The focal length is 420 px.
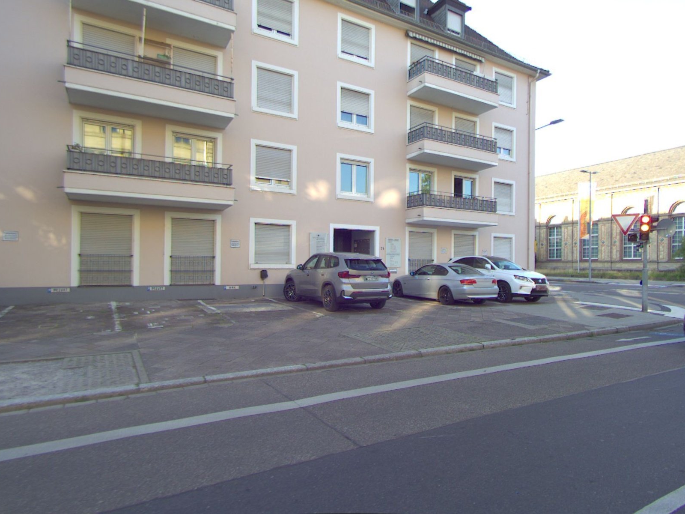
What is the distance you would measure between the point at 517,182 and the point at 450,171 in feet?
15.7

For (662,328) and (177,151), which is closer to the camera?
(662,328)

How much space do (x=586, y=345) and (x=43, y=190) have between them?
1406 centimetres

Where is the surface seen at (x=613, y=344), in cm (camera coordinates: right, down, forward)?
(524, 162, 798)

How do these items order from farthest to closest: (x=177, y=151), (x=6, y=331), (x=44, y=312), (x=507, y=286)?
(x=507, y=286) → (x=177, y=151) → (x=44, y=312) → (x=6, y=331)

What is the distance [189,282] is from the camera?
1394 cm

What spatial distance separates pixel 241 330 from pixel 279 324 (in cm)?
92

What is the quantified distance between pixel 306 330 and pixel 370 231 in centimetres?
928

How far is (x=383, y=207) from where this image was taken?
17.7 m

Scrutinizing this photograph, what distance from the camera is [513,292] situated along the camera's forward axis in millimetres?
14949

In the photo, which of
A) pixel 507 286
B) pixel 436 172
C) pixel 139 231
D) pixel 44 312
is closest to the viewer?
pixel 44 312

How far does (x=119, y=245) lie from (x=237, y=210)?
3.78 meters

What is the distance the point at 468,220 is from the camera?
62.0ft

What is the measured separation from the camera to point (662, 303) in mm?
15439

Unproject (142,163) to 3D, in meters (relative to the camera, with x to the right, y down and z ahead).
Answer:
(-5.70, -2.55, 12.21)

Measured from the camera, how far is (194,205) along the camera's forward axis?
14010mm

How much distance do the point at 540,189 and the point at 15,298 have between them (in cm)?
6114

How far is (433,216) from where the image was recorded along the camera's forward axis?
17.5 m

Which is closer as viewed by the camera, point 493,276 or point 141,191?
point 141,191

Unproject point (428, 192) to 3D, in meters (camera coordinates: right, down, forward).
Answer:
(3.60, -2.58, 17.42)

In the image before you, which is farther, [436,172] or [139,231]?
[436,172]

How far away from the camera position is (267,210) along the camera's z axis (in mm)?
15236

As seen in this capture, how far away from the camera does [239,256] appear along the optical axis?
14.7 meters
